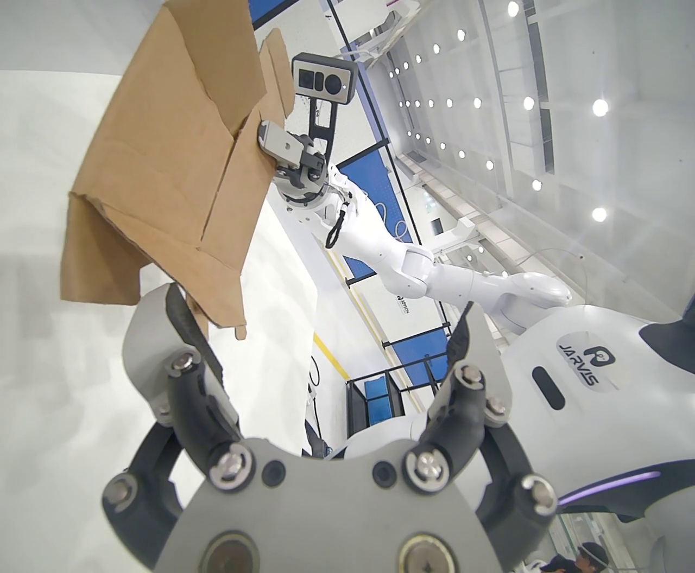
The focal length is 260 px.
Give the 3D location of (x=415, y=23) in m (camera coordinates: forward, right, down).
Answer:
(4.629, 1.588, -5.146)

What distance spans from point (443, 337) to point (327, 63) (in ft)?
13.498

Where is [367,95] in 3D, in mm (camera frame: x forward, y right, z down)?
(2578, 357, -1993)

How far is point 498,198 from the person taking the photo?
494.3cm

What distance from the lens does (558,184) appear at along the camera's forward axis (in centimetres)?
362.2

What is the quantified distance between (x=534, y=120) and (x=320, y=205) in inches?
192.64

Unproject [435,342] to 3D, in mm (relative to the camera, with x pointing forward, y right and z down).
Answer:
(3921, 1559, 781)

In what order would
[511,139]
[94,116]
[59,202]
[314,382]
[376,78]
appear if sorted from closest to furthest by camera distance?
1. [59,202]
2. [94,116]
3. [314,382]
4. [511,139]
5. [376,78]

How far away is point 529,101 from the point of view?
343.1 cm

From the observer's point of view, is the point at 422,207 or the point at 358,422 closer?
the point at 358,422

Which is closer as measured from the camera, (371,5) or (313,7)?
(313,7)

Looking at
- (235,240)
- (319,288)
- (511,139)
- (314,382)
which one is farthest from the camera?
(511,139)

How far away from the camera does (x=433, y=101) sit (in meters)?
5.323

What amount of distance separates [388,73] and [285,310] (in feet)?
22.552

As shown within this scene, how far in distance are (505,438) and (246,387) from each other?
0.364m

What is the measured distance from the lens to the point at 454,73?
14.539 feet

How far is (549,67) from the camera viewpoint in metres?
2.929

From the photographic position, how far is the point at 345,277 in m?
3.843

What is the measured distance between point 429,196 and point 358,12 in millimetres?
3568

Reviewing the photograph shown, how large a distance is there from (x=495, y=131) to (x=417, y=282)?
17.188 feet

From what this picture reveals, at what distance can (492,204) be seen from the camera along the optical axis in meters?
5.105

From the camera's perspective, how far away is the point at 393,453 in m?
0.061

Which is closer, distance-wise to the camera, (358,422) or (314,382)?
(314,382)
